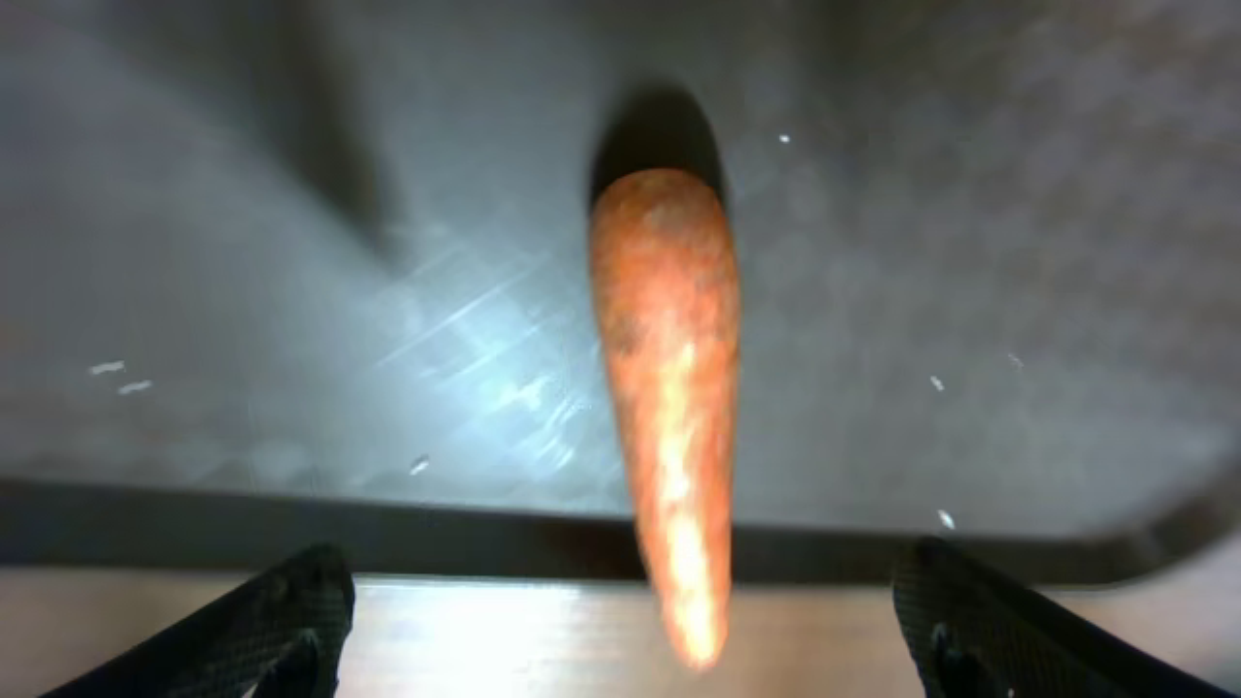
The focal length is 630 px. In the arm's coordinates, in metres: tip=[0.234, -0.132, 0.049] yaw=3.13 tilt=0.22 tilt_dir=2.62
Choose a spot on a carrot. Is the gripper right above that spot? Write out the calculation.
Carrot: pixel (662, 243)
Going straight down, the gripper lands at: (574, 368)
Error right in the image ≈ 0.014 m
Error up in the image ≈ 0.038 m
Image right, in the arm's axes = (cos(yaw), sin(yaw)) = (cos(3.13), sin(3.13)) = (-1.000, 0.012)
Image up, in the arm's axes = (-sin(yaw), cos(yaw)) = (-0.012, -1.000)
Move = error right * image right + error up * image up = 0.014 * (-1.000, 0.012) + 0.038 * (-0.012, -1.000) = (-0.014, -0.038) m
Target = tip + move = (0.234, -0.132) + (-0.014, -0.038) = (0.220, -0.170) m
Length of the move = sqrt((-0.014)^2 + (-0.038)^2) = 0.040 m
Lined up (within 0.02 m)? 0.040 >= 0.02, so no
